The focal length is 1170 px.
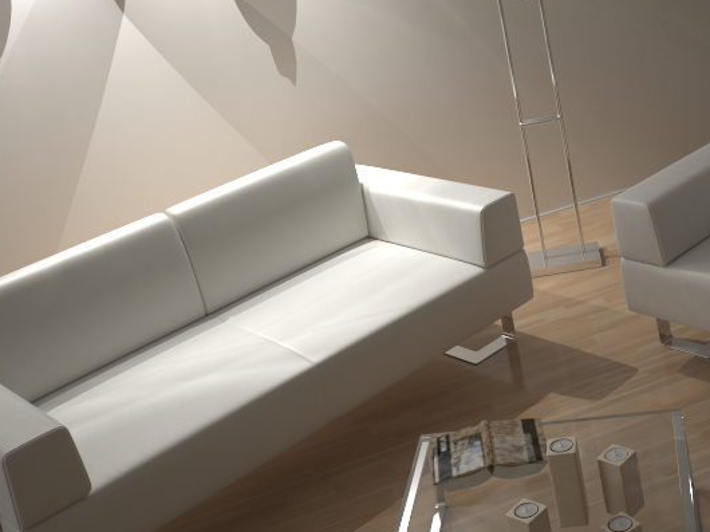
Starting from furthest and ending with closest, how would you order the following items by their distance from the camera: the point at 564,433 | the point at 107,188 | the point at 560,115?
1. the point at 107,188
2. the point at 560,115
3. the point at 564,433

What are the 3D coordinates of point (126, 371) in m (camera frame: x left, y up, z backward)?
(0.67, -0.30, -3.76)

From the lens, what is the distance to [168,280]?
12.9 ft

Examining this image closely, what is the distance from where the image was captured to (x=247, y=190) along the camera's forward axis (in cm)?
411

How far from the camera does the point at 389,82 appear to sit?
4929mm

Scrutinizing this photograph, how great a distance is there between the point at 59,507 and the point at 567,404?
1.52 metres

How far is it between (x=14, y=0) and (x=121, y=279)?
1343 mm

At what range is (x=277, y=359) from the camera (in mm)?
3619

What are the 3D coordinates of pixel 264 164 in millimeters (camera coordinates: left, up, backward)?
(374, 414, -4922)

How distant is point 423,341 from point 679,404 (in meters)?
0.80

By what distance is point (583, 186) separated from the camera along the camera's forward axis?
5289 millimetres

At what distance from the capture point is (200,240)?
4.00 metres

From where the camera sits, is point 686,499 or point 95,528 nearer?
point 686,499

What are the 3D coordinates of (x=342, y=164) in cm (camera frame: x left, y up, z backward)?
(5, 36, -431)

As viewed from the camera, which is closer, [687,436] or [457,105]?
[687,436]

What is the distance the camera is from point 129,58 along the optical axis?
4.66 meters

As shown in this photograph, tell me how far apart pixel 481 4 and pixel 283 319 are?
180cm

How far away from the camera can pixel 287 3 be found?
4725 millimetres

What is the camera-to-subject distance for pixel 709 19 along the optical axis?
5168mm

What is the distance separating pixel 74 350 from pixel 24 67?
4.45 feet

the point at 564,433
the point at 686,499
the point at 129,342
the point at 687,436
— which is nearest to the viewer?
the point at 686,499

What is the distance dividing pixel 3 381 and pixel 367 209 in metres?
1.35

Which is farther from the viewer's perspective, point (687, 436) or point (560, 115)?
point (560, 115)
